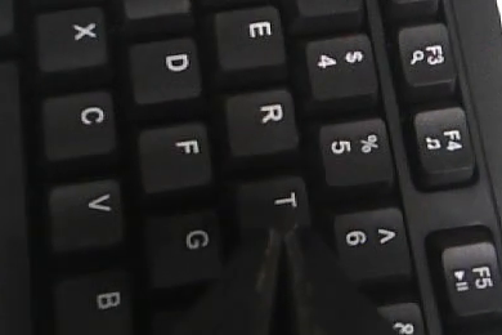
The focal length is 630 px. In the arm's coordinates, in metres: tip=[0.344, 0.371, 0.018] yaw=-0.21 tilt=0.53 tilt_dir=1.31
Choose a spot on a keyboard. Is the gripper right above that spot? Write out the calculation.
Keyboard: at (149, 57)
Going straight down, the gripper lands at: (278, 303)
Gap right in the image ≈ -0.028 m
Gap up in the image ≈ 0.051 m
Image right, in the arm's axes = (cos(yaw), sin(yaw)) = (cos(-0.21), sin(-0.21)) = (0.978, -0.208)
Image up, in the arm's axes = (-sin(yaw), cos(yaw)) = (0.208, 0.978)
Move = gap right × image right + gap up × image up = -0.028 × (0.978, -0.208) + 0.051 × (0.208, 0.978) = (-0.017, 0.056) m
Target = tip + move = (0.344, 0.371) + (-0.017, 0.056) = (0.327, 0.427) m
Length of the move = √((-0.017)² + 0.056²) = 0.059 m
Lined up (within 0.02 m)? 0.059 ≥ 0.02, so no
